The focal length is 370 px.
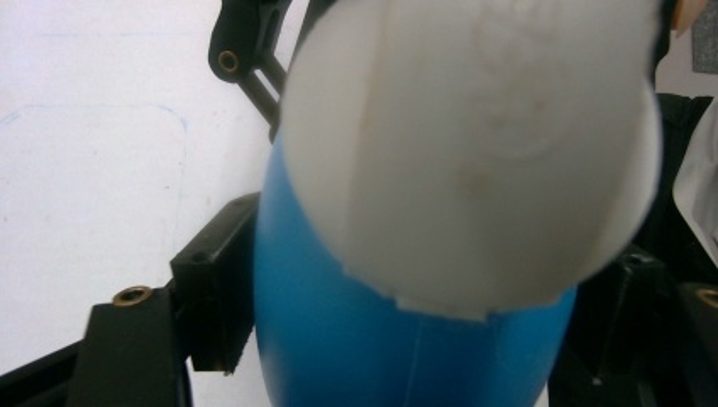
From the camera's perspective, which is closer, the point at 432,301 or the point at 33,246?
the point at 432,301

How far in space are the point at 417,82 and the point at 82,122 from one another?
1.251 feet

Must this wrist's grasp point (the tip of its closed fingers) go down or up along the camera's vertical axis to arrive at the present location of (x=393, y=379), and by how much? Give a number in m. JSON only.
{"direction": "down", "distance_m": 0.025}

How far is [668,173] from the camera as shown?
1.312ft

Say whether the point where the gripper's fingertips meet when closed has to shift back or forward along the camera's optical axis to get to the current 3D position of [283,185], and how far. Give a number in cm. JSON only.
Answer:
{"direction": "back", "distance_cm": 4.2}

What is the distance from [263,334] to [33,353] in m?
0.33

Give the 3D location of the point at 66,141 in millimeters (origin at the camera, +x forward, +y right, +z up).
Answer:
(325, -261, 56)

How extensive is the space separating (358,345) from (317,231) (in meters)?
0.02

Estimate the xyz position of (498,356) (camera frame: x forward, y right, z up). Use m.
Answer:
(0.068, 0.026, -0.028)

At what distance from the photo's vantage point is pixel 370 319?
66mm

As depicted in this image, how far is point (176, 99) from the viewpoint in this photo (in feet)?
1.09

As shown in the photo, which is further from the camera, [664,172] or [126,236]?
[664,172]

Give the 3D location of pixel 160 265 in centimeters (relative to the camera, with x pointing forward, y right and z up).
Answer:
(30.3, -16.5, -5.1)

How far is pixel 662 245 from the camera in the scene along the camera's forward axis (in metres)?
0.39

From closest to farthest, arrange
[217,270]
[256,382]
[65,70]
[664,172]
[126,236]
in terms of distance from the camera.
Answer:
[217,270] → [256,382] → [126,236] → [65,70] → [664,172]

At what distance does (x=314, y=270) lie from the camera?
68 mm

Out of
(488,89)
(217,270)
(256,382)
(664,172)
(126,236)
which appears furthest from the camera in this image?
(664,172)

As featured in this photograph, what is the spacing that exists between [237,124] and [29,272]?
211mm

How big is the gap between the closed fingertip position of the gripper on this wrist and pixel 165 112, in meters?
0.30

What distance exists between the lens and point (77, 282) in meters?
0.30

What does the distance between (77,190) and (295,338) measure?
340mm

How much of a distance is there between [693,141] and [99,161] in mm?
596

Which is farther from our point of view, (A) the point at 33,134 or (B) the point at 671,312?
(A) the point at 33,134

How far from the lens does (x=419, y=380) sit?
67 mm

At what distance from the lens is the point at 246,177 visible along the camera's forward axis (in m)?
0.32

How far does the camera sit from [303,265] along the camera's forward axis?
0.228 feet

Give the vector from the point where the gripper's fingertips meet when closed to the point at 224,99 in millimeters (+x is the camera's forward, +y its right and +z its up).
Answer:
(216, -131, 102)
